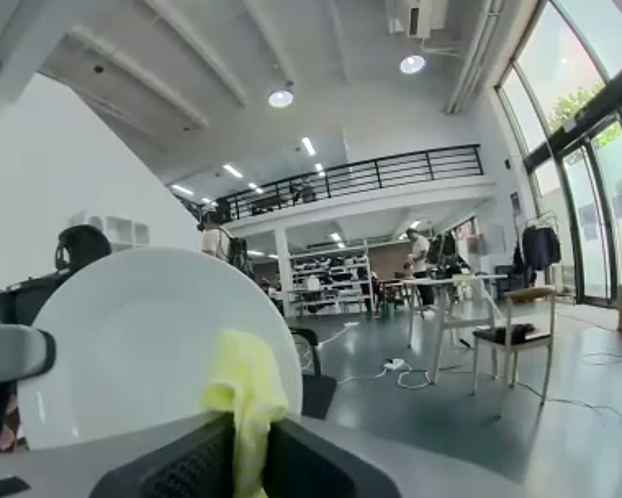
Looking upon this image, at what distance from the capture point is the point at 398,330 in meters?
3.48

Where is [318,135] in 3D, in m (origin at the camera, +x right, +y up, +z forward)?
(0.251, 2.858, 6.165)

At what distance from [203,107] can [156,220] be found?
418.0 centimetres

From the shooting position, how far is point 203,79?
495.9 cm

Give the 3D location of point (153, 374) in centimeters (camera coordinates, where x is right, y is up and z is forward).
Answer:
(-8.2, -6.5, 10.1)

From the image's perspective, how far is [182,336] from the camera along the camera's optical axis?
11.5cm

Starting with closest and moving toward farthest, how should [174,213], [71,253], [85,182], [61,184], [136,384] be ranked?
[136,384] → [71,253] → [61,184] → [85,182] → [174,213]

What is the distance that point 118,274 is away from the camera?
108 mm

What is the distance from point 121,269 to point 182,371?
0.07 metres

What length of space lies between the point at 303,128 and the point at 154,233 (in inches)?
182.58

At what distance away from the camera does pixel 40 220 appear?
1.34 m

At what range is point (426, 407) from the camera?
1355 mm

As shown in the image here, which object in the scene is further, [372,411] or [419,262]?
[419,262]

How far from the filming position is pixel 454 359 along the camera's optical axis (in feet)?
6.77

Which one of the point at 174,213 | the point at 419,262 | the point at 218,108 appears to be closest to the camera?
the point at 174,213

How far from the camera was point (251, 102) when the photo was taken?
5.80 m

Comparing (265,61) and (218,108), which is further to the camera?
(218,108)

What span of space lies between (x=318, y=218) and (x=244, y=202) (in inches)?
82.87

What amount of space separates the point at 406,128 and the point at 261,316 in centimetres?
709.2

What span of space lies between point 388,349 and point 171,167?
681.9 cm

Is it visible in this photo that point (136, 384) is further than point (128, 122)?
No

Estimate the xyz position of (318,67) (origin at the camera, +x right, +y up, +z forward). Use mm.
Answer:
(330, 4217, 5352)

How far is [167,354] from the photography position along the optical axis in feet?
0.36
